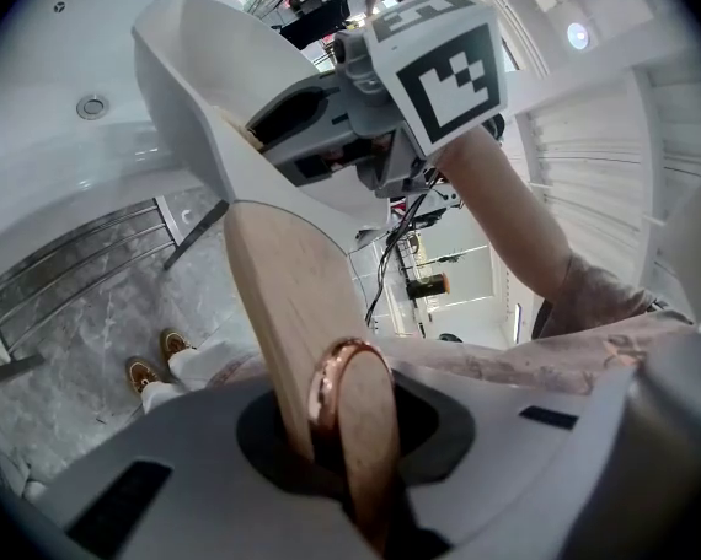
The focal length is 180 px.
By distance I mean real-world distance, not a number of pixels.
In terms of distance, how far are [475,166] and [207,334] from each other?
1084mm

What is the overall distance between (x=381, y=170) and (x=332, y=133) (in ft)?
0.143

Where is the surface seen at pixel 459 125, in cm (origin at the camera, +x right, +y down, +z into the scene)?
(6.2, -8.7, 7.6)

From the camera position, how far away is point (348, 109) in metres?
0.082

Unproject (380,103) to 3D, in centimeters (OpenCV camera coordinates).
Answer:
(1.6, -9.4, 7.4)

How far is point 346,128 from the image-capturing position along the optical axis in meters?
0.084

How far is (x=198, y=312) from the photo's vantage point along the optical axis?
741mm

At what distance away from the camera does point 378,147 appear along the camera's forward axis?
10.2 cm

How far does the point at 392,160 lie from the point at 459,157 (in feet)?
0.283

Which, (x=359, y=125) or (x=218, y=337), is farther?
(x=218, y=337)

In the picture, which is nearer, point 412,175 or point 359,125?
point 359,125

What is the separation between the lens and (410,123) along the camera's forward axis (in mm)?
73

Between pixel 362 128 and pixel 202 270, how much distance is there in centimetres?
102.3

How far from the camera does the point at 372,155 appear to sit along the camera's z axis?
0.362ft

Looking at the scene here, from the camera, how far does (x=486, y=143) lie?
0.384 feet

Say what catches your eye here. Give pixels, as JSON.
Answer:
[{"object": "copper ring", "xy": [324, 387]}, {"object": "pale wooden handle", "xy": [282, 311]}, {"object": "white pan", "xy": [203, 87]}]

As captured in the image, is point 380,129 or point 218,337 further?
point 218,337

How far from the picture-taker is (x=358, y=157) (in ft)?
0.363
